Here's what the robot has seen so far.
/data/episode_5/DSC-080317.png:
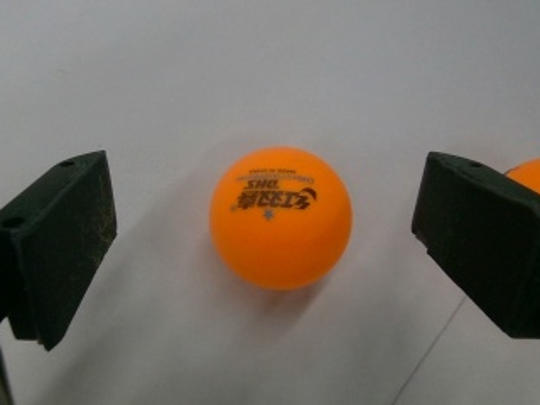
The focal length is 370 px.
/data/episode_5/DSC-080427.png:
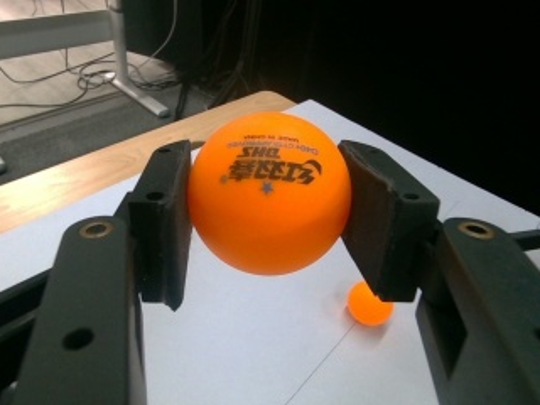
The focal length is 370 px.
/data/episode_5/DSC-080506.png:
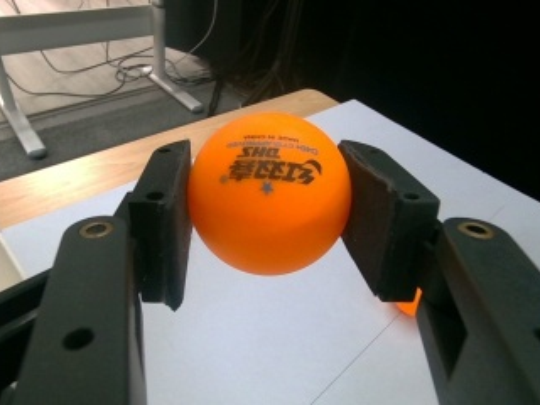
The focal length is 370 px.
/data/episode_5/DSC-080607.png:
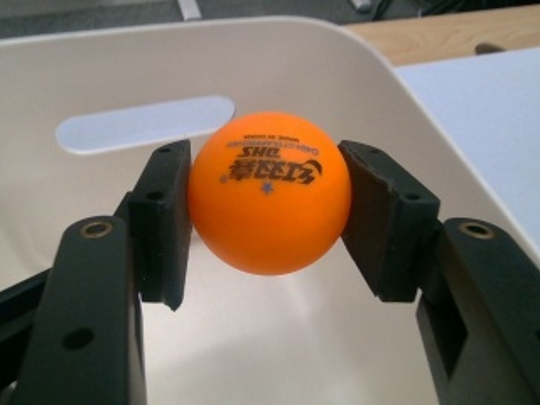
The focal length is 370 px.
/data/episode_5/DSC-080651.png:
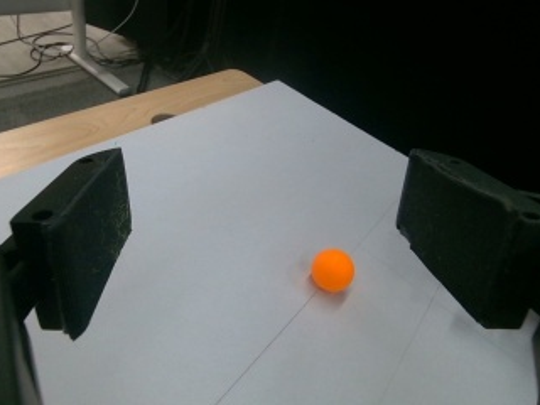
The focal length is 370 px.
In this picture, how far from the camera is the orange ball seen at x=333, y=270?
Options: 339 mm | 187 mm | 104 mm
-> 339 mm
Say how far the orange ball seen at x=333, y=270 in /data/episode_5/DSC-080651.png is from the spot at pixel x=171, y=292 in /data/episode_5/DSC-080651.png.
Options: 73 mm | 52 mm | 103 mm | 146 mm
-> 146 mm
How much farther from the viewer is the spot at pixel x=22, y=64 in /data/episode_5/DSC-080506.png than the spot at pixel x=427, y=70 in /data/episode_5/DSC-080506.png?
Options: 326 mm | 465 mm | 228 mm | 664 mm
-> 664 mm
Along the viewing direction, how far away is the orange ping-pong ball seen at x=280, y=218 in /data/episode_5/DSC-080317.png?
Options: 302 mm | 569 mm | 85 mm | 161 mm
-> 85 mm
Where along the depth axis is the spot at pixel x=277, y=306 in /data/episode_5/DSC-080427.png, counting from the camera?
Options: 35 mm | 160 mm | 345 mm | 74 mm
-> 345 mm
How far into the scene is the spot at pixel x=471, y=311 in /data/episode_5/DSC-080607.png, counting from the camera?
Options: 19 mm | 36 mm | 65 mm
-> 65 mm
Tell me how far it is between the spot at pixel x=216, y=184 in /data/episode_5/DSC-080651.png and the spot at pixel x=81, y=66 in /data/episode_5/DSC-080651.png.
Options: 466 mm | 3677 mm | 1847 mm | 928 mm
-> 1847 mm
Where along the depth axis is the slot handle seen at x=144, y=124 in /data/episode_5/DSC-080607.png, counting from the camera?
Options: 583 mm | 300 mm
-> 300 mm
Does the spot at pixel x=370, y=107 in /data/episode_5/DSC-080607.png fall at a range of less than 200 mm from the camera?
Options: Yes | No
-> Yes
